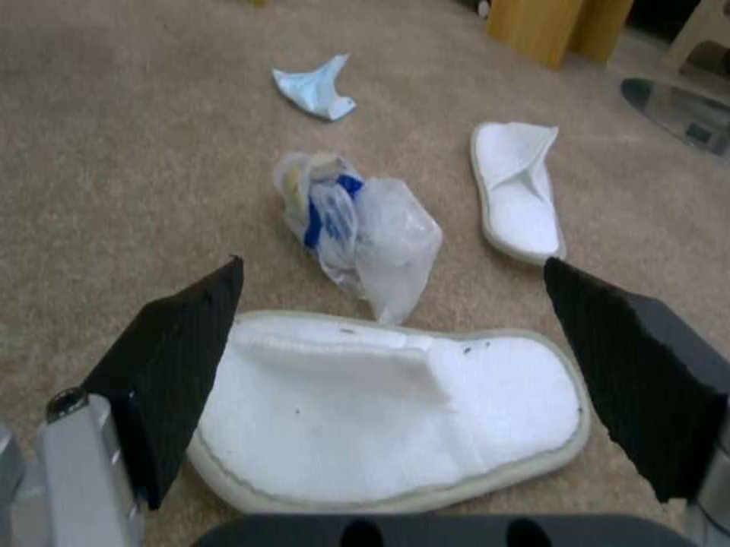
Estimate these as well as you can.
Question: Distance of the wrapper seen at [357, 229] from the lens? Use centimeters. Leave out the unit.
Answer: 30.1

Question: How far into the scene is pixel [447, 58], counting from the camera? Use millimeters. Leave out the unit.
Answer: 838

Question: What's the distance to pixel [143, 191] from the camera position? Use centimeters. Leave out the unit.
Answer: 33.5

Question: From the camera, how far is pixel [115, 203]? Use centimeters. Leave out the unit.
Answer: 31.8

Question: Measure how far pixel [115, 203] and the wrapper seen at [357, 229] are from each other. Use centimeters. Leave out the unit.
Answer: 21.1

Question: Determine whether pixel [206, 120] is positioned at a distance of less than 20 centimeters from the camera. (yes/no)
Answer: no

